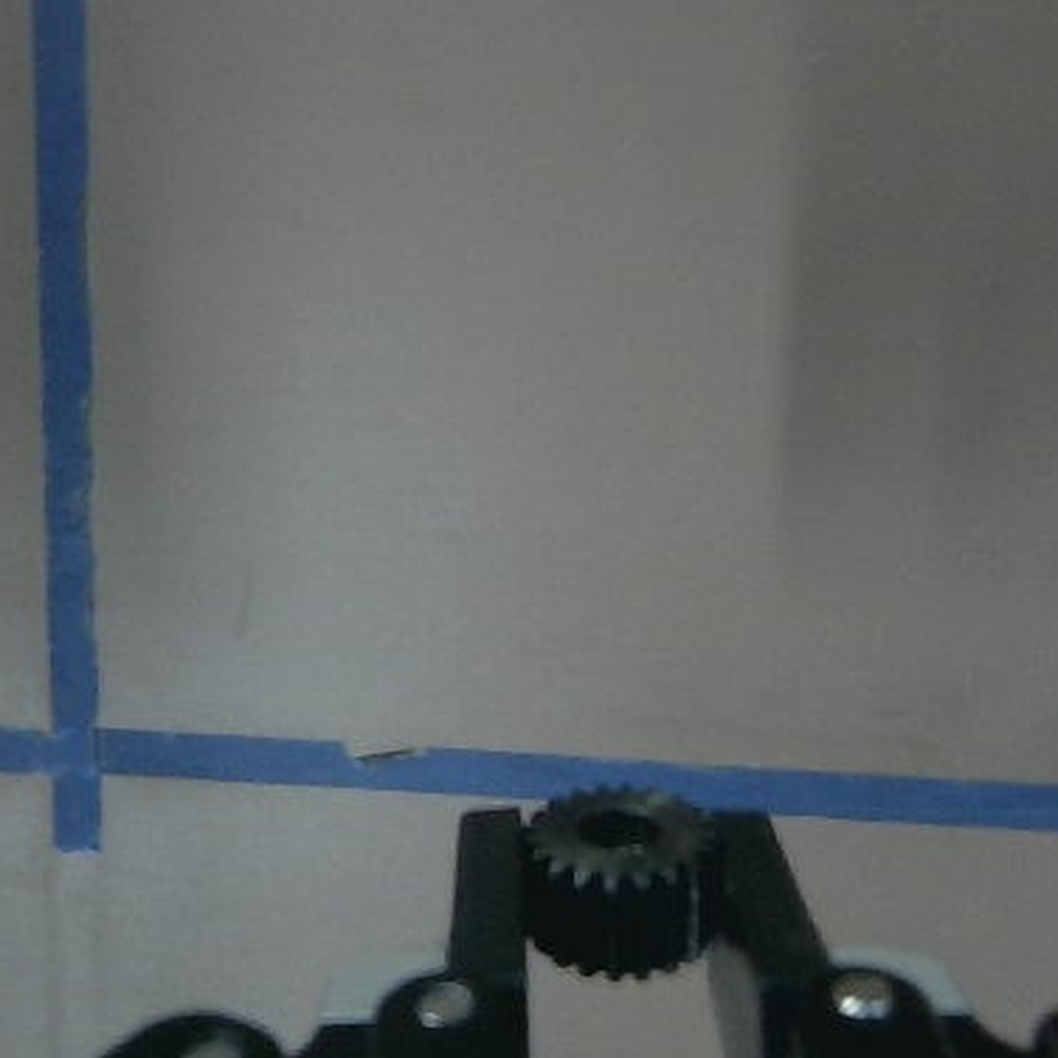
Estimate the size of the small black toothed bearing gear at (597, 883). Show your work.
Real size ≈ 2.0 cm
Edges: (527, 883), (716, 883)
Size in the image = 716 − 527 = 189 px
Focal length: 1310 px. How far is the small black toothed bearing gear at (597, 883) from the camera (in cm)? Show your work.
Depth = focal length × real size ÷ size in the image = 1310 × 2.0 ÷ 189 = 13.9 cm
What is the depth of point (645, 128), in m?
0.237
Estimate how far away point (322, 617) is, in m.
0.257
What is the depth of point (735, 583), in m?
0.252
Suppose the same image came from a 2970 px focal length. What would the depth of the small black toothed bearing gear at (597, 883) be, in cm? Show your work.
Depth = focal length × real size ÷ size in the image = 2970 × 2.0 ÷ 189 = 31.4 cm
